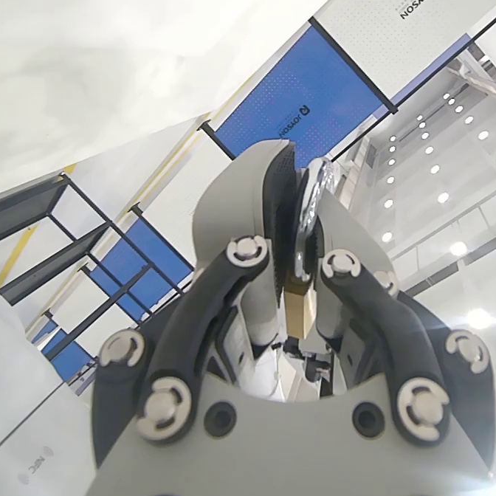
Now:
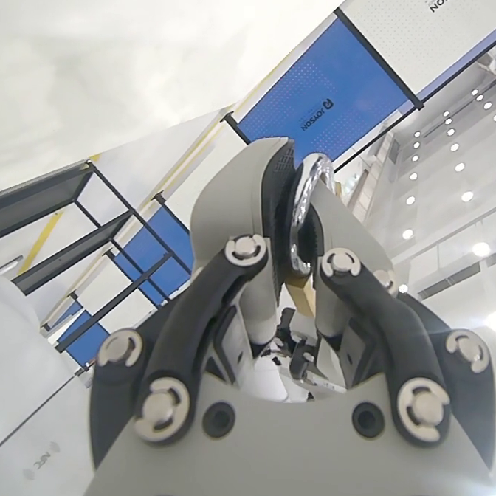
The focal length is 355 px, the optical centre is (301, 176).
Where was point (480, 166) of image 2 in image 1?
[454, 168]
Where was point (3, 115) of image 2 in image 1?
[4, 119]
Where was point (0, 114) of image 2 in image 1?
[2, 118]
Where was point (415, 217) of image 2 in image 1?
[394, 220]
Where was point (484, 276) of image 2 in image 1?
[462, 275]
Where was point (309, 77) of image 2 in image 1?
[286, 84]
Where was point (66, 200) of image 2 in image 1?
[39, 214]
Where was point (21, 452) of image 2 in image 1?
[15, 458]
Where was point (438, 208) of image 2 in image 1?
[416, 210]
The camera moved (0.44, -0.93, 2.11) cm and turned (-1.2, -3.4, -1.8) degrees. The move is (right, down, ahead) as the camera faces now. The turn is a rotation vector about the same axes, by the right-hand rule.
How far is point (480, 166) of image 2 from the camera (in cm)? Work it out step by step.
Same point in image 1: (454, 168)
Lens distortion: small
Corrected for the turn = (454, 168) rotated by (1.2, 3.4, 1.8) degrees = (480, 166)
Parallax in x = 480 - 480 = 0 px, too small to triangulate
Depth by eye ~ 645.9 cm
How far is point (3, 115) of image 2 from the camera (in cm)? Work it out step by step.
Same point in image 1: (4, 119)
Lens distortion: too large to triangulate
Depth by eye ~ 19.4 cm
